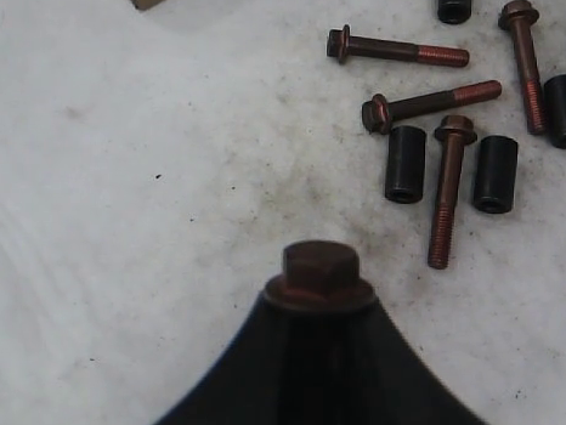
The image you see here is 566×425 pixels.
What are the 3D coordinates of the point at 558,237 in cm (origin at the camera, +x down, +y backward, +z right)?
(1.2, -28.0, 12.9)

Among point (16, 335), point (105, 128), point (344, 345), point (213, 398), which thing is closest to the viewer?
point (213, 398)

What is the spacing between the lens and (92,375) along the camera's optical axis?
25.5cm

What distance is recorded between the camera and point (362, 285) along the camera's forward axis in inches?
4.50

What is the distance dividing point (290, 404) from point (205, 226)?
174 mm

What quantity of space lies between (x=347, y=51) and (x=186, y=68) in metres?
0.08

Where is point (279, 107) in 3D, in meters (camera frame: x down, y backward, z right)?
(-0.053, -0.299, -0.002)

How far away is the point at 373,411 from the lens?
0.08 metres

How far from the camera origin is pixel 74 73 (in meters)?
0.30

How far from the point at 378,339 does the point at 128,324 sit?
0.19 meters

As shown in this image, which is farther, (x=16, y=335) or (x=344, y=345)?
(x=16, y=335)

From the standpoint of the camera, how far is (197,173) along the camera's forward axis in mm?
286

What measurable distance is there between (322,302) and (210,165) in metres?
0.19

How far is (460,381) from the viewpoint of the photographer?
0.26m

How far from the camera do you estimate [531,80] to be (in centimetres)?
29.9

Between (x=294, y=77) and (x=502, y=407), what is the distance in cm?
18.0

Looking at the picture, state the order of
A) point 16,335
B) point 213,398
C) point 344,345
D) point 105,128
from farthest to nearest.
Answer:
point 105,128 → point 16,335 → point 344,345 → point 213,398

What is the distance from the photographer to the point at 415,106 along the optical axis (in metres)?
0.29

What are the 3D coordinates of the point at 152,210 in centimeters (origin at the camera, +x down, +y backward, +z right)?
(-0.1, -27.9, -6.0)

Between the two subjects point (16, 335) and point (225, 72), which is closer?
point (16, 335)

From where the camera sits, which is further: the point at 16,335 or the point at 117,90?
the point at 117,90

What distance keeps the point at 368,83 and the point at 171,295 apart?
144 millimetres

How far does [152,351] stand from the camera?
25.9cm
